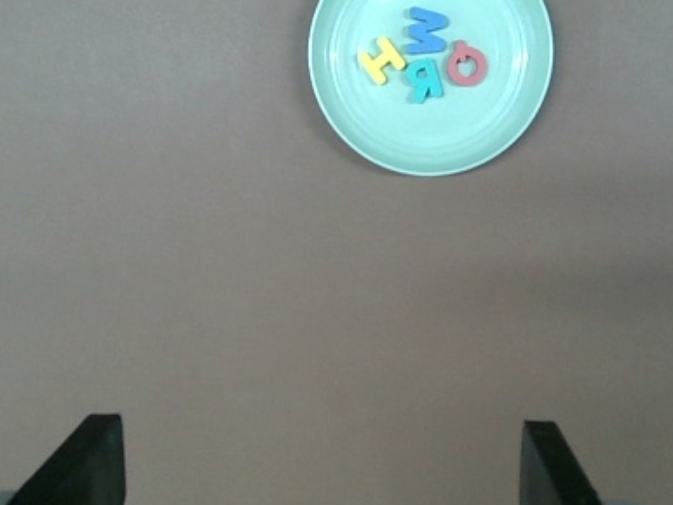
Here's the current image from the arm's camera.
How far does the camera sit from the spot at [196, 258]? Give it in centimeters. 61.6
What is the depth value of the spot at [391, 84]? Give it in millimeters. 565
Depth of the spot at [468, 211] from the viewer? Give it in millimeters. 591
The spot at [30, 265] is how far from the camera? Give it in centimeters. 62.7
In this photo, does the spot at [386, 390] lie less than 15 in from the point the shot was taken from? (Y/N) N
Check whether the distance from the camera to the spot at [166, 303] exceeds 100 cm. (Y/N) N
